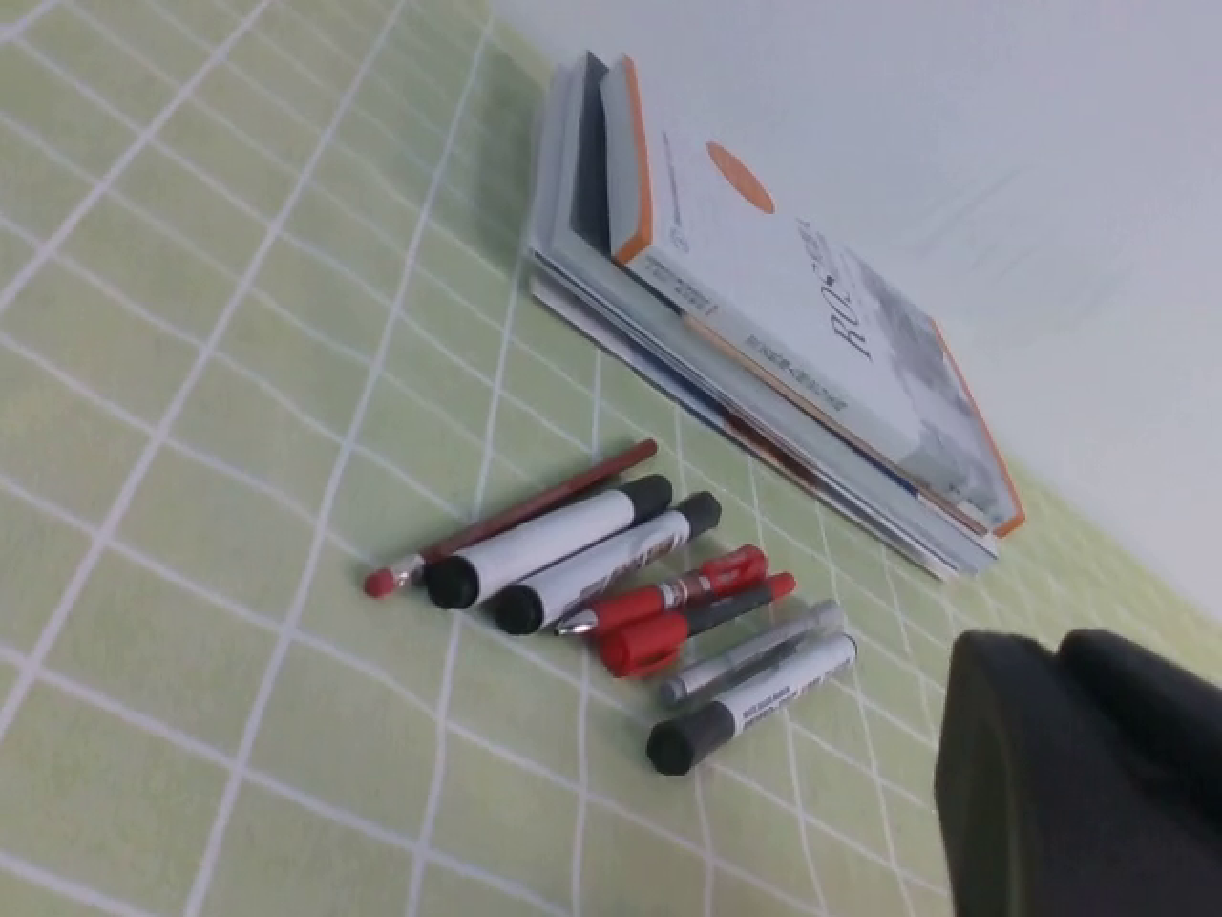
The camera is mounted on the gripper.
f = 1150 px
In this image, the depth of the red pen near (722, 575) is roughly 43.2 centimetres.
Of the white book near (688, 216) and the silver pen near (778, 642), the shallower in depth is the silver pen.
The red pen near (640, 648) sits 36.7 centimetres from the camera.
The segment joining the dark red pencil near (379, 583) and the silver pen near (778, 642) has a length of 18.1 centimetres.
